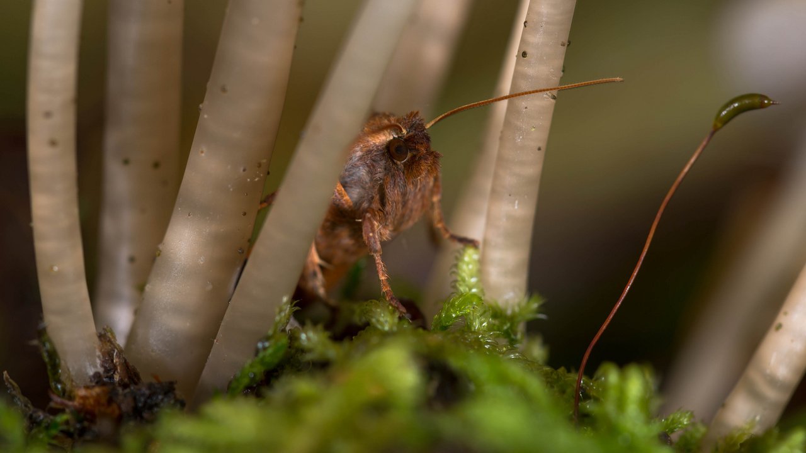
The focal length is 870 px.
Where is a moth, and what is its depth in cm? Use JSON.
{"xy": [385, 197], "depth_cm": 4.3}
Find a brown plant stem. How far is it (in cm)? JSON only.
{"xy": [635, 270], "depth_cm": 3.6}
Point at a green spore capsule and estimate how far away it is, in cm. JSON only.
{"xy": [740, 107], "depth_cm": 3.4}
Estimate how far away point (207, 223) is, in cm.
3.6
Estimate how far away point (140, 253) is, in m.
0.045
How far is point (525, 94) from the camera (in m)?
0.039
